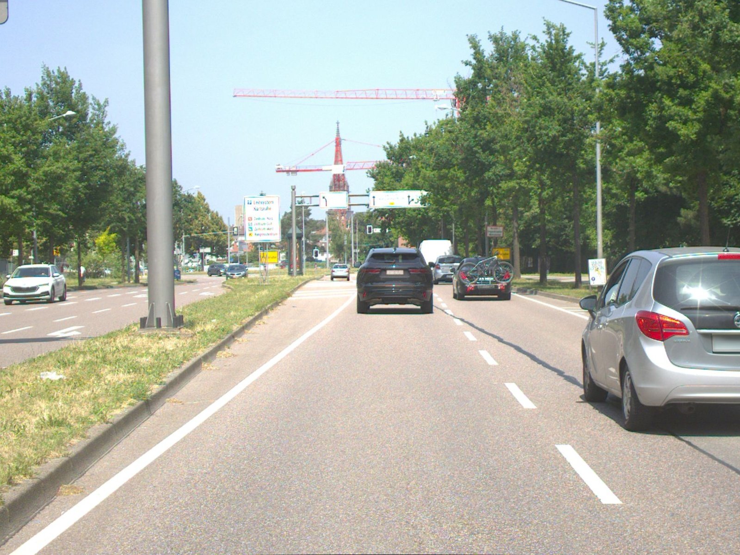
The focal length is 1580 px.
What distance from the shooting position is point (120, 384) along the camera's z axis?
1565cm

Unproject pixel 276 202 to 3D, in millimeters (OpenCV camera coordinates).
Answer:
(-4171, -3325, 70611)

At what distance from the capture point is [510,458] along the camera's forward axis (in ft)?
39.0

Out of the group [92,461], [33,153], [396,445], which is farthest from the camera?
[33,153]

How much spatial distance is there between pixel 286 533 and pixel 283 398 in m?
7.69

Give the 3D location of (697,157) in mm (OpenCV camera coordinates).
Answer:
(7413, -2683, 35814)

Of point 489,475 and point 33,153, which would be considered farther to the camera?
point 33,153

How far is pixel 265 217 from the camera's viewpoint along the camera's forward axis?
2779 inches

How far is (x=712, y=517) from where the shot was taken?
936 centimetres

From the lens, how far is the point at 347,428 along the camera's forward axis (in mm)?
13873

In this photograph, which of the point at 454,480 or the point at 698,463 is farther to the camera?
the point at 698,463

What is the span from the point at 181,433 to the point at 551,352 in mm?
11836

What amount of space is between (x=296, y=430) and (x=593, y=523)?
4.95 metres

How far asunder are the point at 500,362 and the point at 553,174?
42608mm

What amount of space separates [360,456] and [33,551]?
4281 mm

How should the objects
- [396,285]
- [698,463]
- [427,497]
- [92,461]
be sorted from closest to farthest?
[427,497] < [92,461] < [698,463] < [396,285]

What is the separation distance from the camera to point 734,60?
2994 centimetres

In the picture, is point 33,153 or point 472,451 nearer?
point 472,451

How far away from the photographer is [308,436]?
43.2 ft

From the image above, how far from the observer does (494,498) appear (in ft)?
32.5

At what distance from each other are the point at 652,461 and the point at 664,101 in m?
26.9

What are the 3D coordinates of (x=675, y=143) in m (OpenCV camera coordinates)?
(7.24, -3.17, 37.59)

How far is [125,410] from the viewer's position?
520 inches
